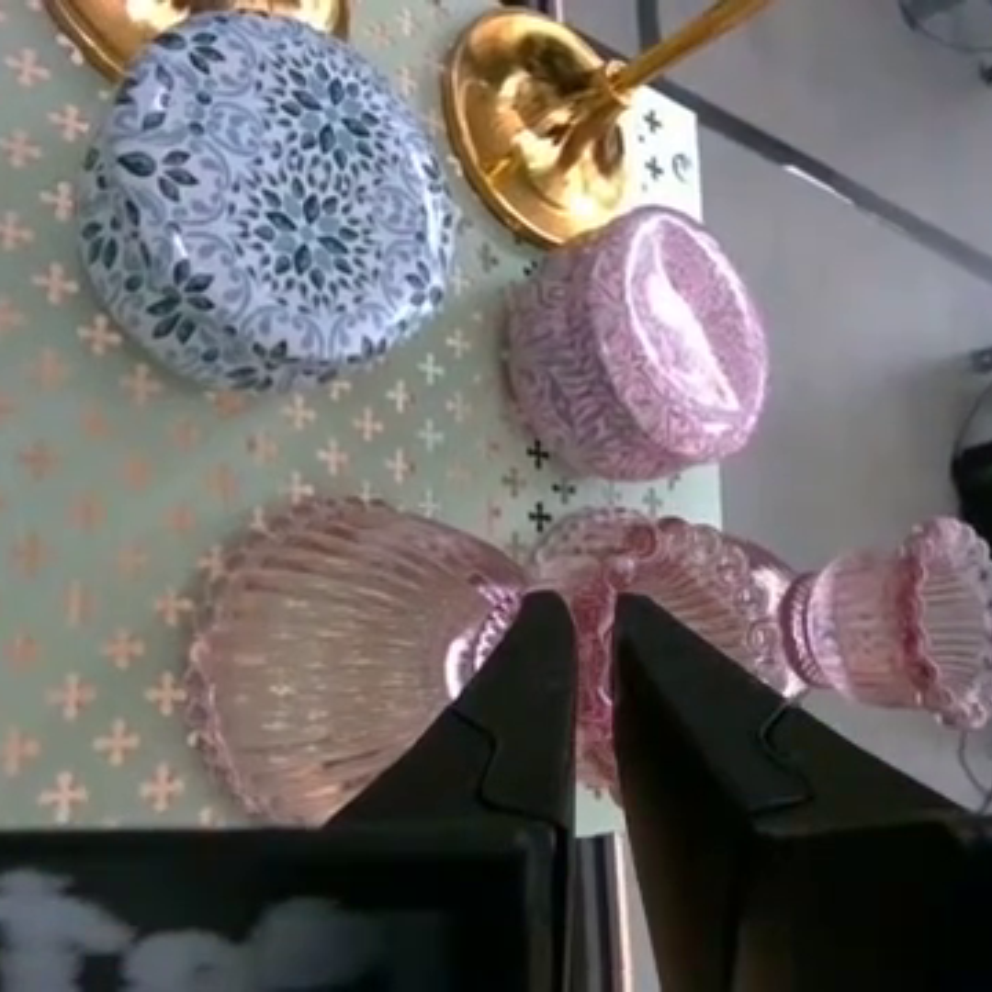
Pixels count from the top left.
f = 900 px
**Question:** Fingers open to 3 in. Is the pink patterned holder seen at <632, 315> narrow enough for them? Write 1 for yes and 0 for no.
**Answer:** 1

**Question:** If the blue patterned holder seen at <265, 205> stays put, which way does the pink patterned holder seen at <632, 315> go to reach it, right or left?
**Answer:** Left.

